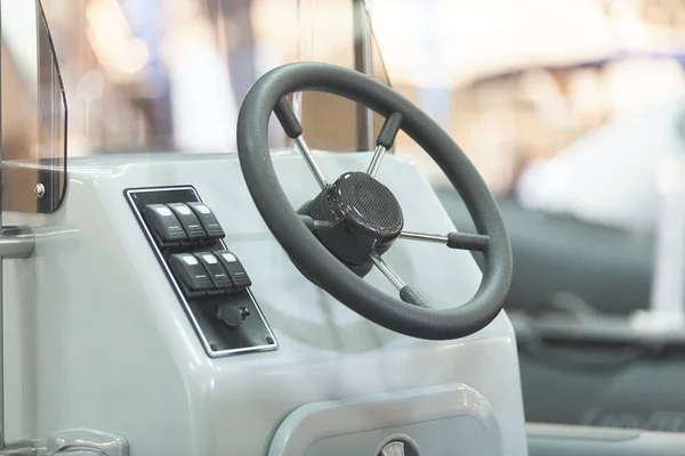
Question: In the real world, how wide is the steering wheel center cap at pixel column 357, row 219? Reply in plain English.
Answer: Around 0.10 m across.

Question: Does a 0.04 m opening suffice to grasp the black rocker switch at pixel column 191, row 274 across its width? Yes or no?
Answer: Yes.

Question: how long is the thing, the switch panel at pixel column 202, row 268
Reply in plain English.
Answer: Maybe 0.20 m.

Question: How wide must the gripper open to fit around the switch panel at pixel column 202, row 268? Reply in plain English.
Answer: Looks like 0.09 m.

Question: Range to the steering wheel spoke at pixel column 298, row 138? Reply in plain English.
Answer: That's 1.63 m.

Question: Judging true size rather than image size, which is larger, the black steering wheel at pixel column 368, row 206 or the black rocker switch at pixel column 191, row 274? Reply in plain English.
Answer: In real life, the black steering wheel.

